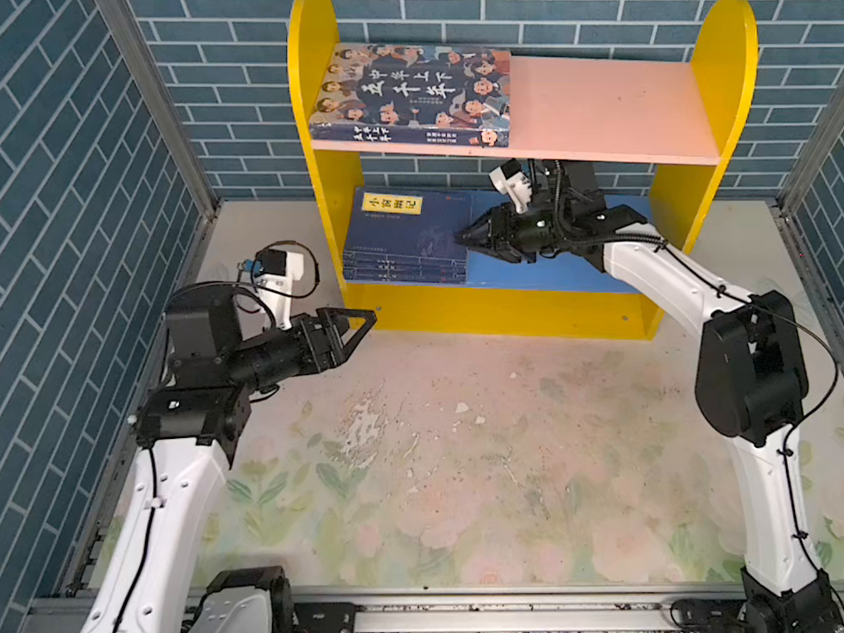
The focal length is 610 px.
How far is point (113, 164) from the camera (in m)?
0.969
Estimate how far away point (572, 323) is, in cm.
104.8
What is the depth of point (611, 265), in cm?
73.5
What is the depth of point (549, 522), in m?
0.845
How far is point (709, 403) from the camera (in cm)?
61.6
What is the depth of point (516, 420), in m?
0.943
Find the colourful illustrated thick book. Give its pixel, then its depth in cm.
(387, 94), 75.7 cm
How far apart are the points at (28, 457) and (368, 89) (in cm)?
63.4
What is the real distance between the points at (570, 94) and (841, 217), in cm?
64.0
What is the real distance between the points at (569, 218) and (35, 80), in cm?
72.3
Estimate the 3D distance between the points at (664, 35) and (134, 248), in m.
0.949
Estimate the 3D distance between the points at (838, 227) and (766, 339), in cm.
64.5
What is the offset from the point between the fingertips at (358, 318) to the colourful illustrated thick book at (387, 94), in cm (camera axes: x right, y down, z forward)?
3.6, -27.9, -0.3
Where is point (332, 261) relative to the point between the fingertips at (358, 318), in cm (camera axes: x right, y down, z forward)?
-6.8, -7.0, 15.3
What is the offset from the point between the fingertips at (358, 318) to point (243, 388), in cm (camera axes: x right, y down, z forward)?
-8.1, 5.1, -16.4
